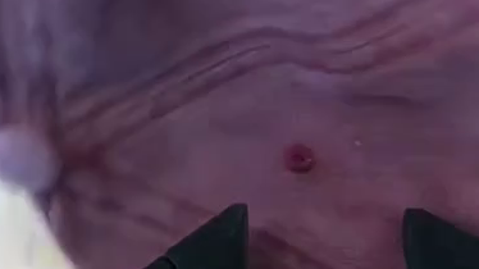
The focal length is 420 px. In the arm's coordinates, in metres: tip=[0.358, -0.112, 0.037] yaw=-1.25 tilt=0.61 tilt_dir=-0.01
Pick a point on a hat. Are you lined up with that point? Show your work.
Hat: at (332, 71)
Going straight down, the gripper lands at: (316, 227)
Error right in the image ≈ 0.007 m
Error up in the image ≈ 0.052 m
Image right, in the arm's axes = (cos(yaw), sin(yaw)) = (cos(-1.25), sin(-1.25)) = (0.315, -0.949)
Image up, in the arm's axes = (-sin(yaw), cos(yaw)) = (0.949, 0.315)
Move = error right * image right + error up * image up = 0.007 * (0.315, -0.949) + 0.052 * (0.949, 0.315) = (0.052, 0.010) m
Target = tip + move = (0.358, -0.112) + (0.052, 0.010) = (0.410, -0.102) m
Distance to move = sqrt(0.052^2 + 0.010^2) = 0.053 m
Lined up (within 0.02 m)? 0.053 >= 0.02, so no
